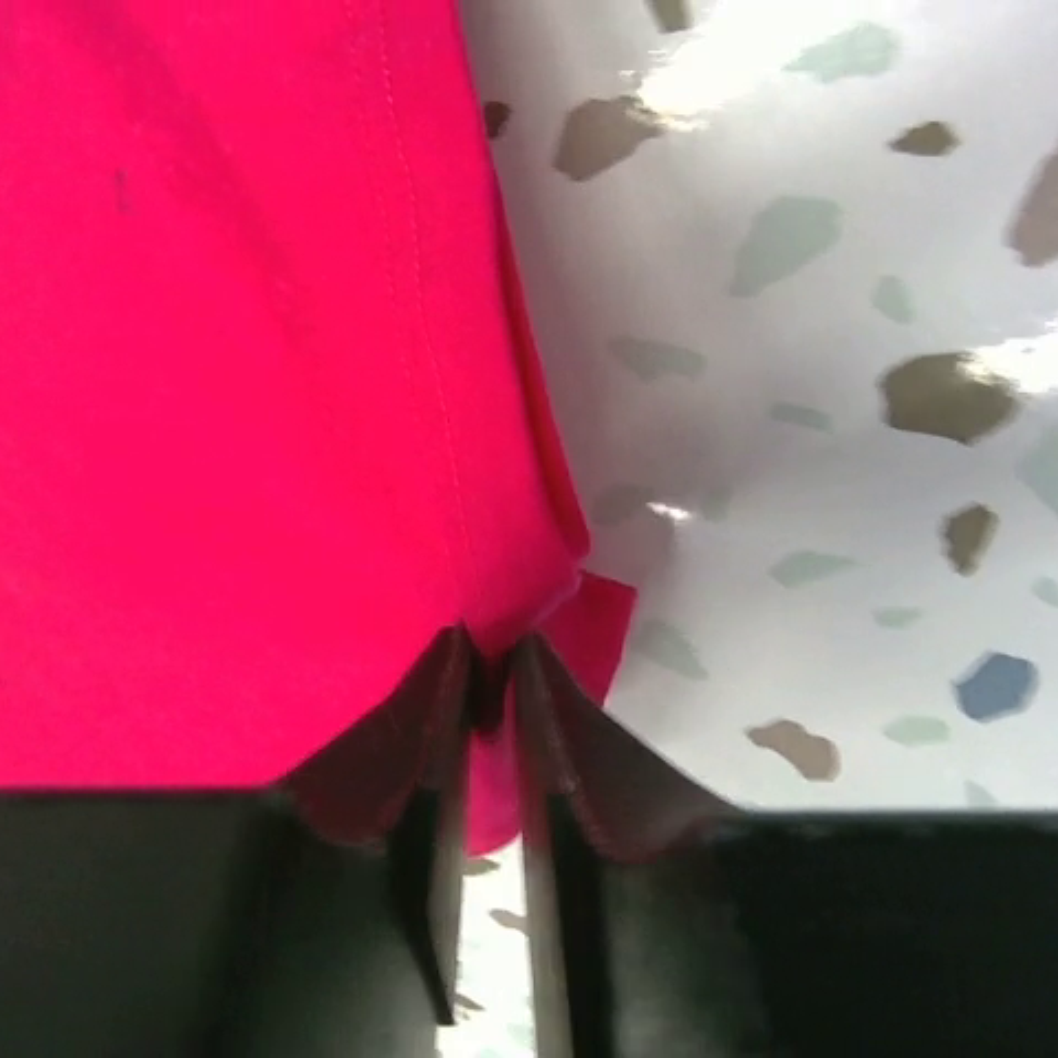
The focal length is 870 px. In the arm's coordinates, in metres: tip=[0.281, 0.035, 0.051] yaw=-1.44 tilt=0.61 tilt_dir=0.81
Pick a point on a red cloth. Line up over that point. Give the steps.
Red cloth: pixel (164, 428)
Where the gripper would land: (492, 644)
Error right in the image ≈ -0.088 m
Error up in the image ≈ 0.023 m
Image right, in the arm's axes = (cos(yaw), sin(yaw)) = (cos(-1.44), sin(-1.44)) = (0.130, -0.991)
Image up, in the arm's axes = (-sin(yaw), cos(yaw)) = (0.991, 0.130)
Move = error right × image right + error up × image up = -0.088 × (0.130, -0.991) + 0.023 × (0.991, 0.130) = (0.011, 0.090) m
Goal = tip + move = (0.281, 0.035) + (0.011, 0.090) = (0.292, 0.125) m
Distance to move = √(0.011² + 0.090²) = 0.091 m
Lined up already (within 0.02 m)? 0.091 ≥ 0.02, so no
